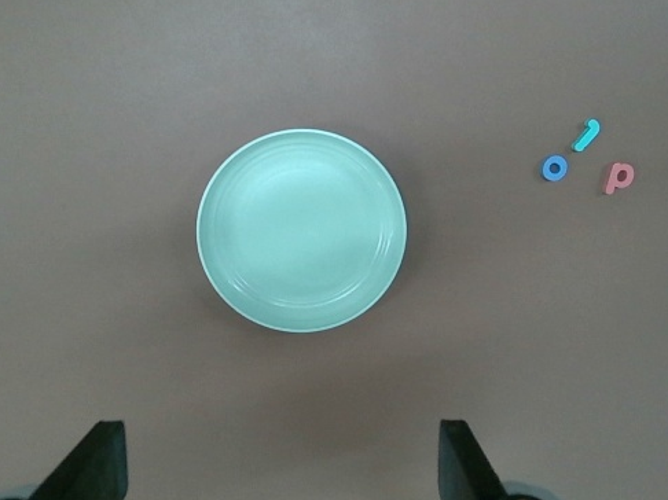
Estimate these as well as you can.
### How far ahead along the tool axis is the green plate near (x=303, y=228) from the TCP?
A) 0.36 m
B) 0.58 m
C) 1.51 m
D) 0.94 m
A

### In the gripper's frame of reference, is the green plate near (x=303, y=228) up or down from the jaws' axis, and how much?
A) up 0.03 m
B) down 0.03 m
A

